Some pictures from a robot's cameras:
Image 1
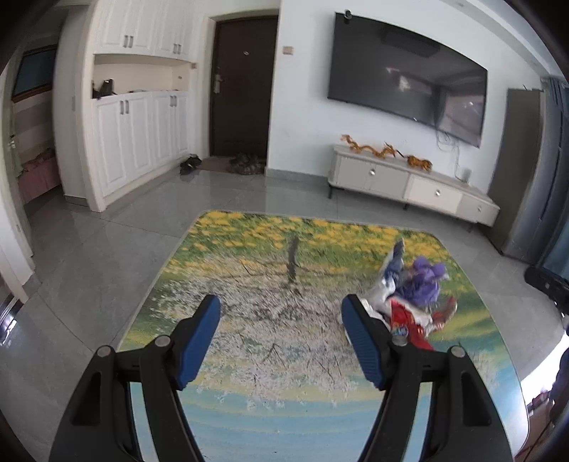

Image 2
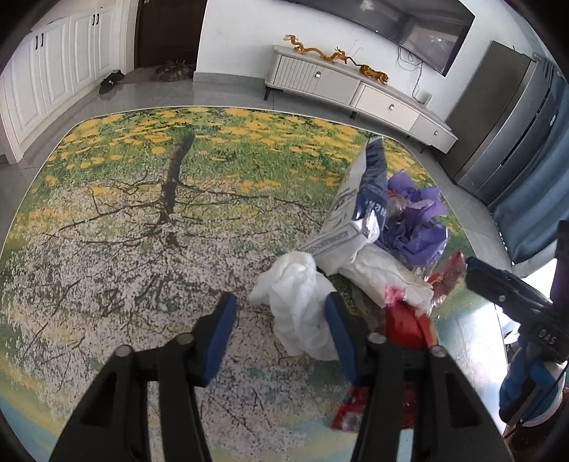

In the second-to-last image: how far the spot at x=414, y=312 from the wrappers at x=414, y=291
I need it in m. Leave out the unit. 0.04
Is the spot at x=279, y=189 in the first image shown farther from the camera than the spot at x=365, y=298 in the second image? Yes.
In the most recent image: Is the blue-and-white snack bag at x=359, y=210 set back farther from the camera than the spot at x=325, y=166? No.
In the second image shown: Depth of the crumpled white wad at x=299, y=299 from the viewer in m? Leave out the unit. 0.11
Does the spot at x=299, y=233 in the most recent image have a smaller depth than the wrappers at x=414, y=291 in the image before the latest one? Yes.
